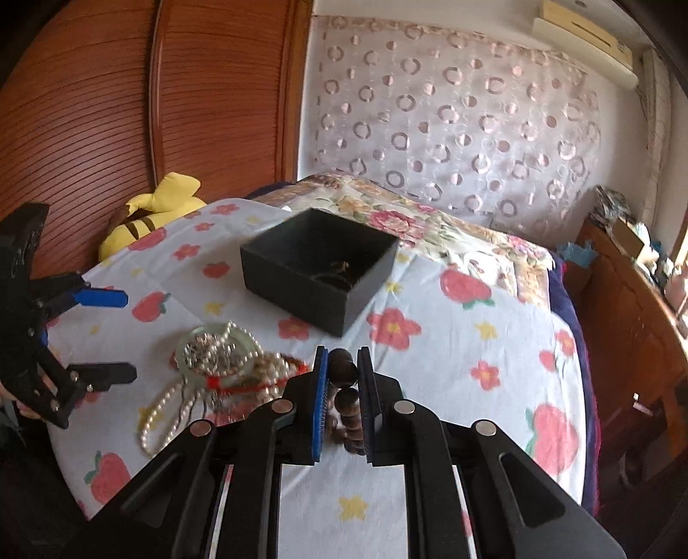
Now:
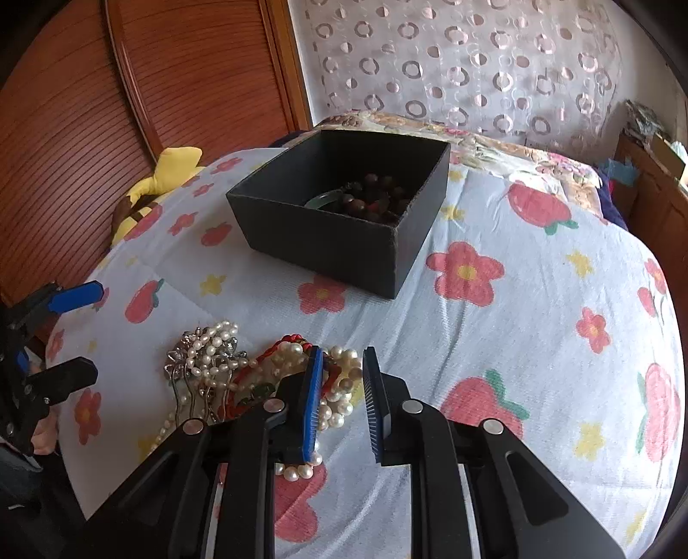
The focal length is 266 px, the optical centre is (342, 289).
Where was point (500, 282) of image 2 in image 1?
[416, 337]
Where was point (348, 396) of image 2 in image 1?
hidden
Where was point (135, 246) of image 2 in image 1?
[139, 258]
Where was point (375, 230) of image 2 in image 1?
[335, 293]
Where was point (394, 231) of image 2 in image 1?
[347, 296]
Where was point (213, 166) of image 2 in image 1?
[214, 206]
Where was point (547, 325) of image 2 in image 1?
[446, 368]
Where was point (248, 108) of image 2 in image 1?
[246, 150]
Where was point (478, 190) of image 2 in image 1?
[418, 272]
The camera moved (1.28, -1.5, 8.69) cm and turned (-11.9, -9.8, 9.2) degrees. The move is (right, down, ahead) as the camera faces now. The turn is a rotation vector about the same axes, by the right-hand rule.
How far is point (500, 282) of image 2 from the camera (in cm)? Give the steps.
Same point in image 1: (416, 337)
Lens distortion: too large to triangulate
Depth ≈ 15.7 cm
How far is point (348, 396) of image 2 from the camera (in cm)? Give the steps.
Same point in image 1: hidden, so can't triangulate
Depth ≈ 12.1 cm
